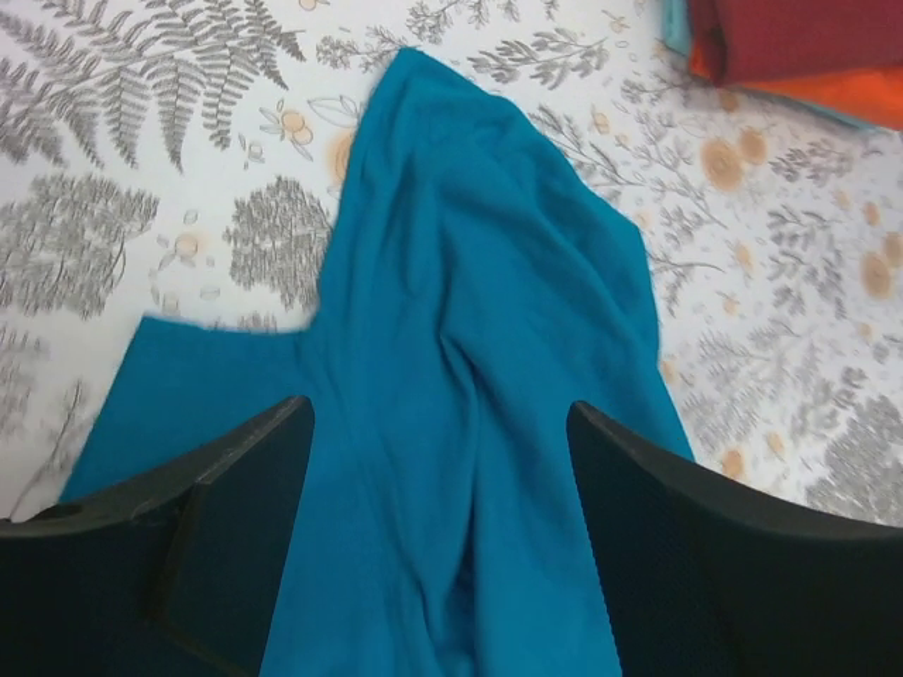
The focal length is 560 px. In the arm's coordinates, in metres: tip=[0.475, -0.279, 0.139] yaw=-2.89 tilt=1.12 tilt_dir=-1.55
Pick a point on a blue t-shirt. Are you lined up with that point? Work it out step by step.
Blue t-shirt: at (487, 302)
Spot straight below the gripper: (333, 426)
Gap right in the image ≈ 0.068 m
Gap up in the image ≈ 0.061 m
Image right, in the arm's axes = (cos(yaw), sin(yaw)) = (cos(-2.89), sin(-2.89)) = (-0.969, -0.249)
Image up, in the arm's axes = (-sin(yaw), cos(yaw)) = (0.249, -0.969)
Move = gap right × image right + gap up × image up = 0.068 × (-0.969, -0.249) + 0.061 × (0.249, -0.969) = (-0.051, -0.076) m
Target = tip + move = (0.475, -0.279) + (-0.051, -0.076) = (0.424, -0.355) m
Length of the move = √((-0.051)² + (-0.076)²) = 0.092 m
Lined up (within 0.02 m)? 0.092 ≥ 0.02, so no
